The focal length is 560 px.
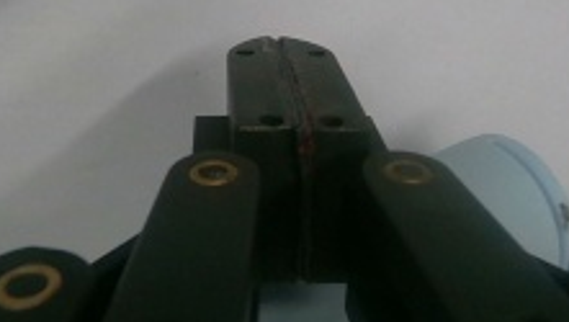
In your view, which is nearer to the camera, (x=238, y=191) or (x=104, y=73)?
(x=238, y=191)

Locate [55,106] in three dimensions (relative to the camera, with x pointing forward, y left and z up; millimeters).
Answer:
(110, 46, 11)

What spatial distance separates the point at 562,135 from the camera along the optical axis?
0.13m

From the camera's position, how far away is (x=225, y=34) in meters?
0.12

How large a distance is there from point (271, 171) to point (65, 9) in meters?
0.06

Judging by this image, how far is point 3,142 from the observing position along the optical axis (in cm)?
10.7

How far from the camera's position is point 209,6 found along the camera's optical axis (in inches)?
4.63

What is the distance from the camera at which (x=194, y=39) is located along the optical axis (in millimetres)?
117

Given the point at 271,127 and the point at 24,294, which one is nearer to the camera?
the point at 24,294

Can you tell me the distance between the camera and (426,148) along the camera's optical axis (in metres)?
0.13

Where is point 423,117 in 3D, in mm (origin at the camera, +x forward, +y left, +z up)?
(126, -31, 10)

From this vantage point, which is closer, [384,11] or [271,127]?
[271,127]

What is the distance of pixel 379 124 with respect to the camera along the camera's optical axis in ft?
0.41

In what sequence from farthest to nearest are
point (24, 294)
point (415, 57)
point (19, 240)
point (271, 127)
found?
point (415, 57) → point (19, 240) → point (271, 127) → point (24, 294)

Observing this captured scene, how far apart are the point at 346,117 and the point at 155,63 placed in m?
0.05

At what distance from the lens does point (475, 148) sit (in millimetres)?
124

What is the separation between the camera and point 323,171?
0.08 metres

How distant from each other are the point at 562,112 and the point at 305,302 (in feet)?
0.25

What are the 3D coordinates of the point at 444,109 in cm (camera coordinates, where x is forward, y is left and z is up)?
(12.7, -3.6, 1.2)

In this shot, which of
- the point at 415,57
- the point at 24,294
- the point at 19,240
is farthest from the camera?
the point at 415,57

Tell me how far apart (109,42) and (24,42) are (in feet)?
0.06

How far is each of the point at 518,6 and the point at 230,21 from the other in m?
0.07
